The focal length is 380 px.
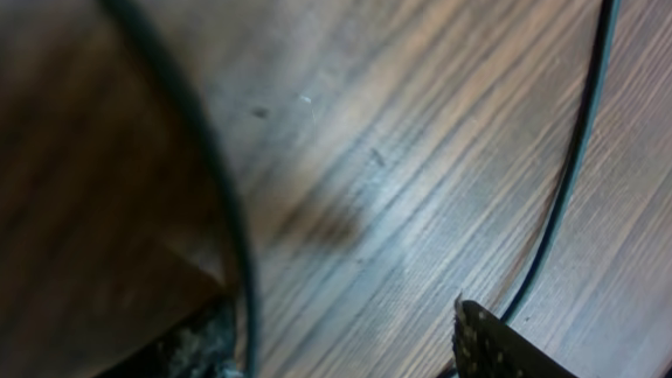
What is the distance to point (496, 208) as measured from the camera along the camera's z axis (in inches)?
5.15

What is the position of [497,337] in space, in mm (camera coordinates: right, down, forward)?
(30, 28, 71)

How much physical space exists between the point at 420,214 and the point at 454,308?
1.90 inches

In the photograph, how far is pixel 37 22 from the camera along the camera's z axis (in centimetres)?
6.3

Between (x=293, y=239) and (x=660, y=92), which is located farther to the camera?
(x=660, y=92)

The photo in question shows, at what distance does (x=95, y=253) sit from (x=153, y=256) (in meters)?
0.011

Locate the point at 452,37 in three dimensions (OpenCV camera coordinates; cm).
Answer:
(3.1, -4.0, 9.9)

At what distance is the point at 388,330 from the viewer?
12.9cm

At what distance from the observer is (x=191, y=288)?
0.092 m

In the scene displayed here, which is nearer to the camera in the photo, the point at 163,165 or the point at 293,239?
the point at 163,165

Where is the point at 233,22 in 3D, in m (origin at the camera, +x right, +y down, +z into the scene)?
(-0.020, -0.033, 0.076)

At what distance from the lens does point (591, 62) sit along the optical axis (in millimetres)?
126

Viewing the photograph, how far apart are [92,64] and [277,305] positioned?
71 mm

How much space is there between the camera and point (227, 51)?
0.253 ft

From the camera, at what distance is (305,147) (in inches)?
3.62

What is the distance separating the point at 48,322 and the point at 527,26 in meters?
0.142

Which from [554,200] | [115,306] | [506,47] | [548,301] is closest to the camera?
[115,306]

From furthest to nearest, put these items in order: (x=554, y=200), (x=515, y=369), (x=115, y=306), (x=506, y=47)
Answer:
(x=554, y=200) → (x=506, y=47) → (x=115, y=306) → (x=515, y=369)

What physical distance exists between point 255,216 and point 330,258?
1.03 inches

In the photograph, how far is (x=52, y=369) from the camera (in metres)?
0.085

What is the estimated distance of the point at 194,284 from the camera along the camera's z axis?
0.092 metres

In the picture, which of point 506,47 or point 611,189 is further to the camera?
point 611,189

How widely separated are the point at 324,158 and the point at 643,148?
154mm
